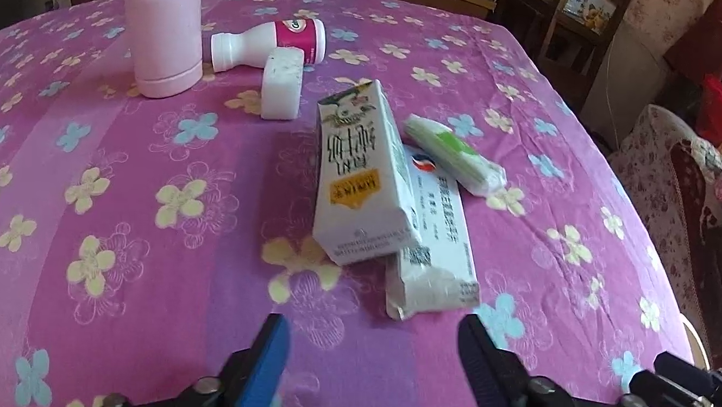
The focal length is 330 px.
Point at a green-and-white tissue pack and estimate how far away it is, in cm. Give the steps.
Location: (453, 155)
Edges: (404, 121), (502, 191)
Apparent size = √((502 - 404)² + (191 - 121)²) = 120 px
Real size ≈ 8.7 cm
Depth = focal length × real size / apparent size = 330 × 8.7 / 120 = 23.9 cm
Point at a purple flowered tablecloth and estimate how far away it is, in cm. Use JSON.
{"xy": [100, 188], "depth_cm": 17.6}
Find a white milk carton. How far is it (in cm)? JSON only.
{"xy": [361, 172], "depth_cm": 16.9}
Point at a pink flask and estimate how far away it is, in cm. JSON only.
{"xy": [165, 14], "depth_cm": 18.0}
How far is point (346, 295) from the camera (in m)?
0.178
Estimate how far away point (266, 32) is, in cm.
25.5
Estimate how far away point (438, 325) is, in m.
0.180
